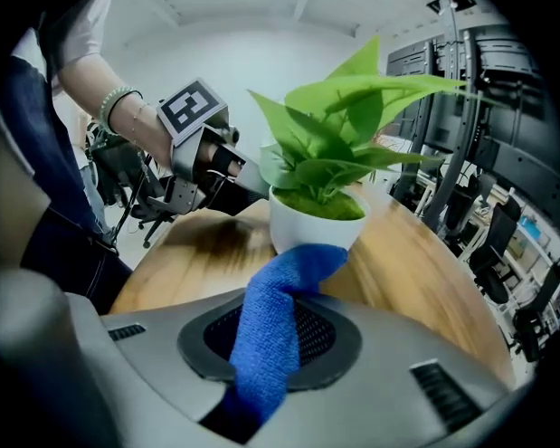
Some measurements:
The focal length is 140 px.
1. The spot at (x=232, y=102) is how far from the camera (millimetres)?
1430 millimetres
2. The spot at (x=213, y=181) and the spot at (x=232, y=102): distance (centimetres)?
210.6 centimetres
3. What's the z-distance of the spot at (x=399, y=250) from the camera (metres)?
0.193 metres
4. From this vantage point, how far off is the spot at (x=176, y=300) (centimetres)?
10.4 centimetres
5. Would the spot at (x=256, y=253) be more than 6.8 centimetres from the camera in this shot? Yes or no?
Yes
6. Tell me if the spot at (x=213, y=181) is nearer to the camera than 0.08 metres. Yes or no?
No
